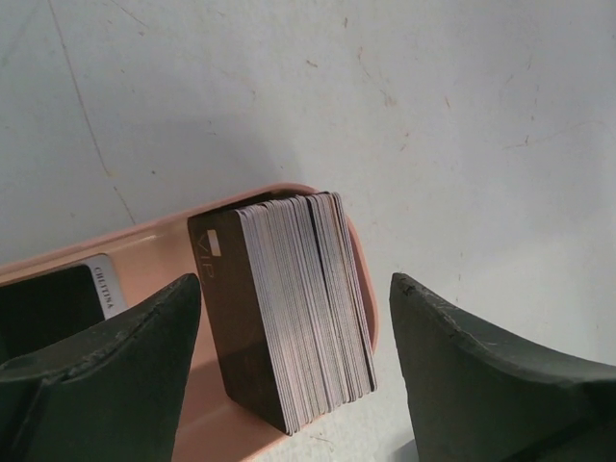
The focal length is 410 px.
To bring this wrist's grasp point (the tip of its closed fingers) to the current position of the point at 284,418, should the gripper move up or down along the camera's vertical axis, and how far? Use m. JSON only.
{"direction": "down", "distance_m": 0.050}

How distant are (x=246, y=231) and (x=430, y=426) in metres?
0.082

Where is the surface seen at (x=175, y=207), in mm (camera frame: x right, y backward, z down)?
(-61, -189, -11)

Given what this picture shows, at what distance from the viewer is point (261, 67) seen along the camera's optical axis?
211mm

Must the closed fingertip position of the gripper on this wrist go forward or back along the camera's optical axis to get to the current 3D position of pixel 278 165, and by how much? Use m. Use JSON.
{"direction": "forward", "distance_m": 0.066}

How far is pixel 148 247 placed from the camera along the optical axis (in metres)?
0.179

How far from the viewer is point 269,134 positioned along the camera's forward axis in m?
0.213

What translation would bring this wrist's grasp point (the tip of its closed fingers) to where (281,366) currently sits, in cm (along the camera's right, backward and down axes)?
(-0.5, -0.1, 3.1)

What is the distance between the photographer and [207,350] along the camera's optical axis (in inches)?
7.43

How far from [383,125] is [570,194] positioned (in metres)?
0.200

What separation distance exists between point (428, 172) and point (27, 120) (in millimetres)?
218

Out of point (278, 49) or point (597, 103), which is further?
point (597, 103)

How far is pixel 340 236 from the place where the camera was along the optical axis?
0.539ft

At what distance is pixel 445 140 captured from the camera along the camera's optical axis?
27.5 centimetres

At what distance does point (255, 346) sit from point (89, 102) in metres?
0.123

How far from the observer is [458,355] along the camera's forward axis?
0.086 m

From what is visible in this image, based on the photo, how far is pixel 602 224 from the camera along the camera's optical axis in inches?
14.57

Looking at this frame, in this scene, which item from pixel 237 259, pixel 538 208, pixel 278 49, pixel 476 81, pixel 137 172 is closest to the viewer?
pixel 237 259

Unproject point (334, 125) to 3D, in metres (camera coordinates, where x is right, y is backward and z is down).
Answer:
(0.015, -0.233, -0.059)

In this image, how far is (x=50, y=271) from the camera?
0.161m

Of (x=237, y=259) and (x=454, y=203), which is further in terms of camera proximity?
(x=454, y=203)

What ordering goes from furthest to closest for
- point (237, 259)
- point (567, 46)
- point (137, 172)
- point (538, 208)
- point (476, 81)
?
point (567, 46) → point (538, 208) → point (476, 81) → point (137, 172) → point (237, 259)

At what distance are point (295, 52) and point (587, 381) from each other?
0.211 metres

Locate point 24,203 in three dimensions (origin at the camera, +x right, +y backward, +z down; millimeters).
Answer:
(-113, -160, -11)

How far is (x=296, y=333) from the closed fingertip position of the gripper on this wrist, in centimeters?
2.0

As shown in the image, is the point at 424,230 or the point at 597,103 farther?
the point at 597,103

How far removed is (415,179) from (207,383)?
0.170 m
